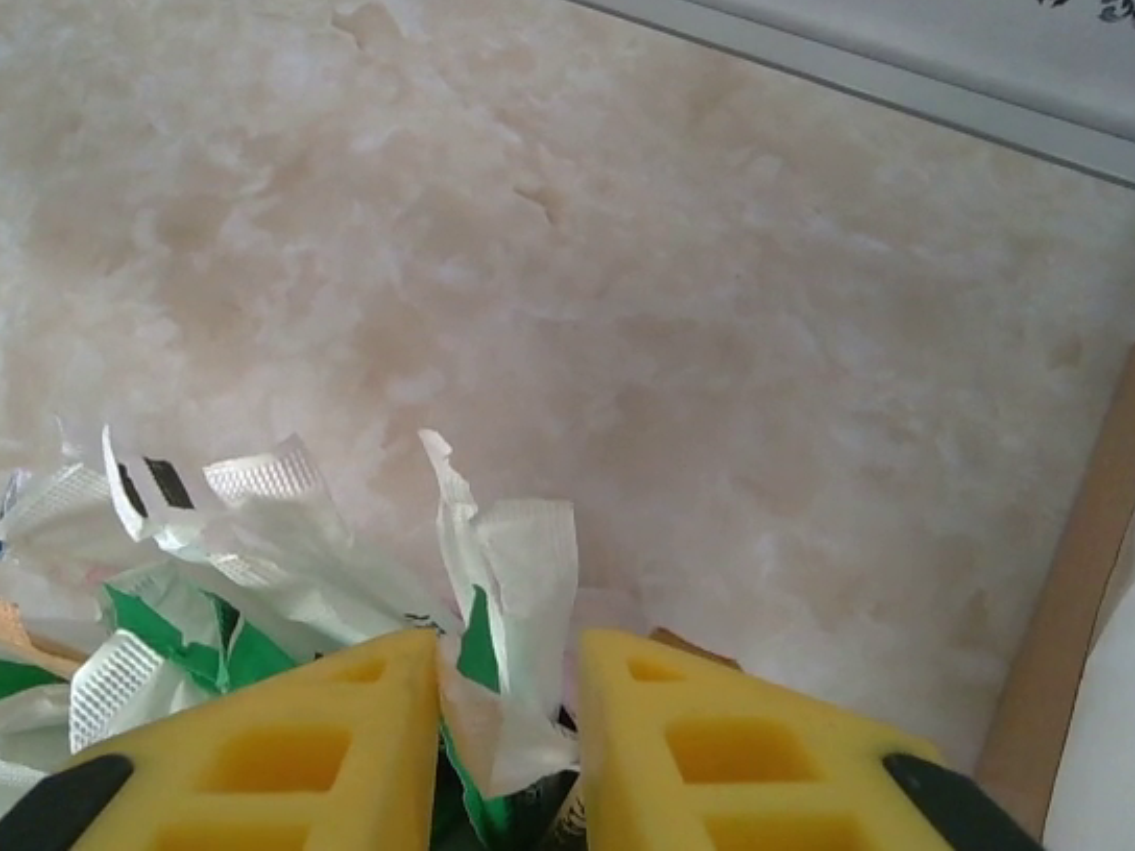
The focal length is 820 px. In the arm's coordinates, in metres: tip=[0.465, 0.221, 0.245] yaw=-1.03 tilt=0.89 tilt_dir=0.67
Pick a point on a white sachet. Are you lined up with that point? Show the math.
White sachet: pixel (524, 570)
Going straight down, the gripper lands at: (518, 673)
Gap right in the image ≈ 0.001 m
Gap up in the image ≈ 0.013 m
Image right, in the arm's axes = (cos(yaw), sin(yaw)) = (cos(-1.03), sin(-1.03)) = (0.515, -0.857)
Image up, in the arm's axes = (-sin(yaw), cos(yaw)) = (0.857, 0.515)
Move = gap right × image right + gap up × image up = 0.001 × (0.515, -0.857) + 0.013 × (0.857, 0.515) = (0.012, 0.006) m
Target = tip + move = (0.465, 0.221) + (0.012, 0.006) = (0.477, 0.227) m
Distance to move = √(0.012² + 0.006²) = 0.013 m
Lined up (within 0.02 m)? 0.013 < 0.02, so yes
